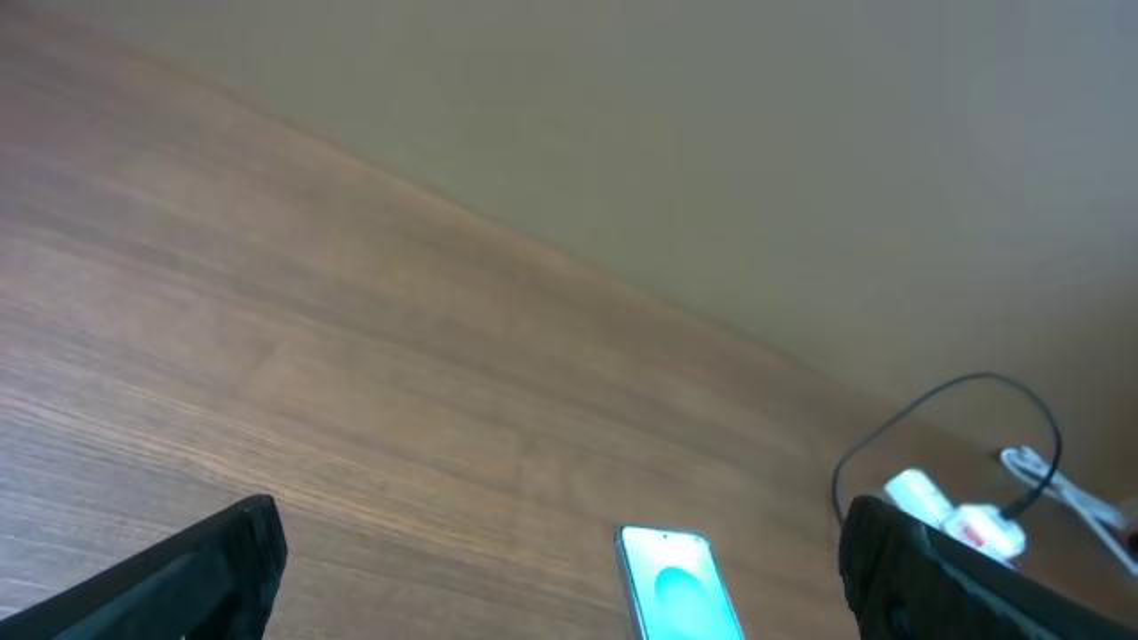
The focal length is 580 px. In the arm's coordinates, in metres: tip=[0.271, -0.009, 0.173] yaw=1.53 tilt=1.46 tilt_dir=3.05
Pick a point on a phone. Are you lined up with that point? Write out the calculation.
Phone: pixel (673, 580)
Where the gripper would land if it went straight down: below the image
Gap right in the image: about 0.163 m
Gap up in the image: about 0.139 m
Image right, in the arm's axes = (cos(yaw), sin(yaw)) = (cos(1.53), sin(1.53)) = (0.041, 0.999)
Image up, in the arm's axes = (-sin(yaw), cos(yaw)) = (-0.999, 0.041)
Move = gap right * image right + gap up * image up = 0.163 * (0.041, 0.999) + 0.139 * (-0.999, 0.041) = (-0.132, 0.169) m
Goal = tip + move = (0.271, -0.009) + (-0.132, 0.169) = (0.139, 0.160) m
Distance to move = sqrt((-0.132)^2 + 0.169^2) = 0.214 m
Lined up (within 0.02 m)? 0.214 >= 0.02, so no
